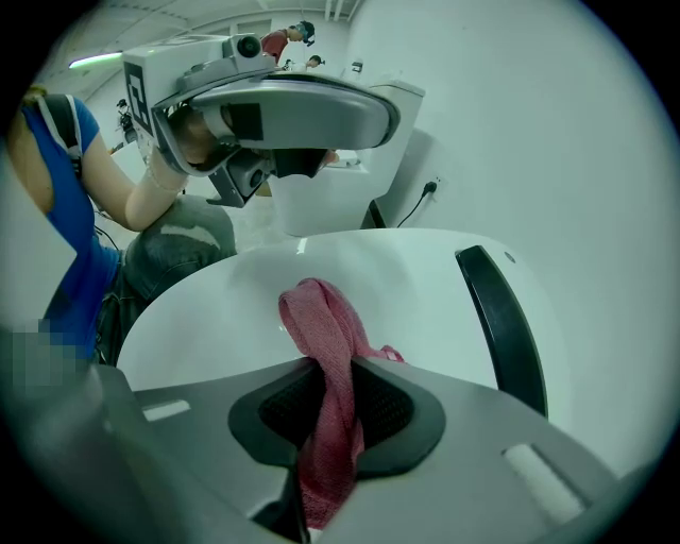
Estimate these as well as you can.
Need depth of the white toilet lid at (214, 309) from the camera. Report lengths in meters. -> approx. 0.134 meters
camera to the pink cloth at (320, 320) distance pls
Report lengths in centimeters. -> approx. 10.6 centimeters
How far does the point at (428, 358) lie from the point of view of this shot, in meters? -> approx. 0.114 meters
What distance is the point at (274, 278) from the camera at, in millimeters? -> approx. 153 millimeters
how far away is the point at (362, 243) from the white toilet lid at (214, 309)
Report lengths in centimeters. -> approx. 17.2 centimeters
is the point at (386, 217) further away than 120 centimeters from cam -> no
